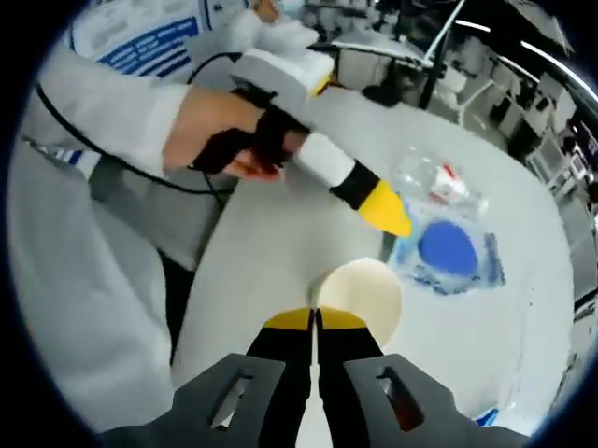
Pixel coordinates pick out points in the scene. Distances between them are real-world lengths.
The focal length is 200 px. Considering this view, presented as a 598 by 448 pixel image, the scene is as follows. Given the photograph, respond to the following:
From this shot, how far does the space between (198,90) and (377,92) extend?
1.566ft

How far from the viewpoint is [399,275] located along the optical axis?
8.48 inches

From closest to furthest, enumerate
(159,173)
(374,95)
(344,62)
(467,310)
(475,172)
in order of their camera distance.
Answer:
(159,173)
(467,310)
(475,172)
(374,95)
(344,62)

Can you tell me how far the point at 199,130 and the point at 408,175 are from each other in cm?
28.8

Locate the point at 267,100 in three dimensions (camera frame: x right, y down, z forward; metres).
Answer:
(-0.028, -0.078, 0.113)

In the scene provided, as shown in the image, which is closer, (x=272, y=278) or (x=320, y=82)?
(x=320, y=82)

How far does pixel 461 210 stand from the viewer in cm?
25.5

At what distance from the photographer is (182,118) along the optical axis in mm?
94

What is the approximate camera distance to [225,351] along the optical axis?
0.162 meters

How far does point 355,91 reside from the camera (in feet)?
1.483

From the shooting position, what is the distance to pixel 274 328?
0.273ft

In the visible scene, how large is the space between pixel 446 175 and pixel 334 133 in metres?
0.210

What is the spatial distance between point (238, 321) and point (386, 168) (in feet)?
0.994

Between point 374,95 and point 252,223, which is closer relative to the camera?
point 252,223

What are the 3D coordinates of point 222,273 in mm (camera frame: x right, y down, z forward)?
(-101, 65, 206)

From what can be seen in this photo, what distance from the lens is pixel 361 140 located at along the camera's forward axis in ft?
1.099

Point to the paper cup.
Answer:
[360, 297]

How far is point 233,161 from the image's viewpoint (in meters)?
0.165
